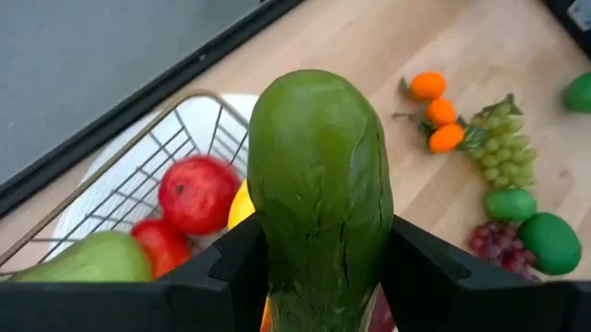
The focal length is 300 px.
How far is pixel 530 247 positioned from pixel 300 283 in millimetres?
442

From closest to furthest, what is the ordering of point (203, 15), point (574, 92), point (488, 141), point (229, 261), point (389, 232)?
point (229, 261) → point (389, 232) → point (203, 15) → point (488, 141) → point (574, 92)

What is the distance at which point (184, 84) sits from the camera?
0.35 meters

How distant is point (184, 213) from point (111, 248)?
0.06m

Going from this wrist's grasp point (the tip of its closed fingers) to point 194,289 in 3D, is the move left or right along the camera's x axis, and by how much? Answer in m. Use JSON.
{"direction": "left", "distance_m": 0.025}

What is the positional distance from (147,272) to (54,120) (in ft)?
0.67

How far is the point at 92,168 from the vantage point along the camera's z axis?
31.3 centimetres

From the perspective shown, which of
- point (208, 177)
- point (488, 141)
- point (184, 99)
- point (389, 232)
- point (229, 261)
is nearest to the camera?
point (229, 261)

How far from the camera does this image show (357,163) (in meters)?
0.07

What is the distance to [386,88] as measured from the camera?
1.378 ft

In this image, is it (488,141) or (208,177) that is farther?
(488,141)

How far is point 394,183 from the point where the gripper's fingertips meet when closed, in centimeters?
31.4

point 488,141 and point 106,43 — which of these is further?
point 488,141

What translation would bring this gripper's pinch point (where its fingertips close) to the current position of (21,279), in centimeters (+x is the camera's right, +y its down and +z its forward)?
(-19.2, 5.4, 8.6)

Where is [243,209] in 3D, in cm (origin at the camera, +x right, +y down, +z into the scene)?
(-4.2, 3.2, 23.3)

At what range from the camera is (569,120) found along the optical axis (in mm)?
494

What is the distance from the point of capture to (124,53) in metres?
0.34

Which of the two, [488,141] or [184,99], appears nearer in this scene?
[184,99]

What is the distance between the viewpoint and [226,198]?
276 millimetres

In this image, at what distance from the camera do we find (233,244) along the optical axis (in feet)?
0.24

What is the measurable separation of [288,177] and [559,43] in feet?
2.22

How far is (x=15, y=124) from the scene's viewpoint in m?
0.30

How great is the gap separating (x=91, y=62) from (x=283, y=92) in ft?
1.17

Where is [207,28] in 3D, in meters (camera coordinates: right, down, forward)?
(-0.111, -0.172, 0.363)

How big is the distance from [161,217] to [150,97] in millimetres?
132

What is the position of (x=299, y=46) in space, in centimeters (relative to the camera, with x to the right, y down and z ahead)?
(0.2, -16.3, 39.7)

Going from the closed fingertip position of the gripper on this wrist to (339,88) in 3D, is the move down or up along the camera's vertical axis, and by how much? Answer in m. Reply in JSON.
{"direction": "up", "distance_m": 0.039}
